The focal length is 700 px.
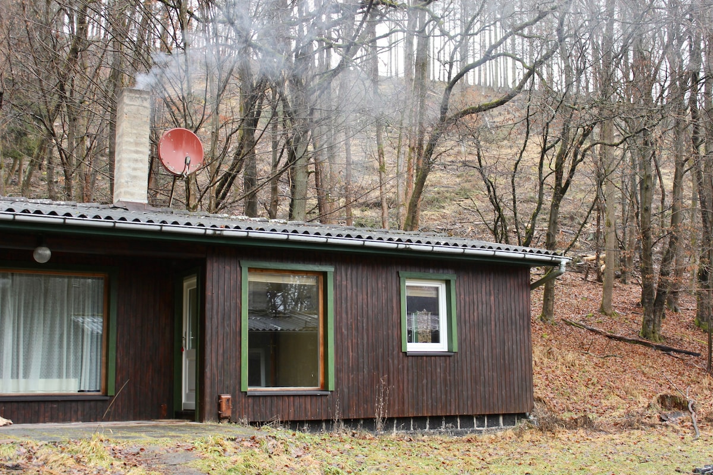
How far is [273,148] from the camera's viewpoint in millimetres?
15219

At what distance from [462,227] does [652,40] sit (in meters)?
10.5

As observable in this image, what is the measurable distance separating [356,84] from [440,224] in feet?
38.1

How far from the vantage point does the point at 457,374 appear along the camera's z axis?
32.6ft

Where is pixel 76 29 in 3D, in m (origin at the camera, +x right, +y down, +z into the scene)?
(-5.98, -4.44, 14.95)

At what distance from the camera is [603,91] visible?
15992mm

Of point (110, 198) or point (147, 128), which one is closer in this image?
point (147, 128)

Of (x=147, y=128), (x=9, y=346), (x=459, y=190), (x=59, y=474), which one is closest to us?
(x=59, y=474)

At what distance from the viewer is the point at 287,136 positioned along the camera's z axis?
14906mm

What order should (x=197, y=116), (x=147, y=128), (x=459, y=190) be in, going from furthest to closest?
(x=459, y=190) > (x=197, y=116) > (x=147, y=128)

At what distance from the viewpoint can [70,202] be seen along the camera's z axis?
8.83 meters

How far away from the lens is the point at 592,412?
12.1m

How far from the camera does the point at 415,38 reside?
21.0 metres

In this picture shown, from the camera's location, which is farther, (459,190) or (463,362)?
(459,190)

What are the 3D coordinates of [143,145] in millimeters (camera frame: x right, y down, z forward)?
(-2922, -1268, 9609)

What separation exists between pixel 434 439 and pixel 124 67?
9831mm

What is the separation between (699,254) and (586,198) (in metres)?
9.33

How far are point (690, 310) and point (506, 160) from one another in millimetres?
7808

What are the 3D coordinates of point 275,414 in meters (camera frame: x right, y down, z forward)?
(-0.97, 2.12, 8.41)

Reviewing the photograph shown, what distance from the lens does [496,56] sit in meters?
16.7

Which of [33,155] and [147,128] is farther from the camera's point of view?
[33,155]

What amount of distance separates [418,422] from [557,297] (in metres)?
13.2

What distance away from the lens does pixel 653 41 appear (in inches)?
659
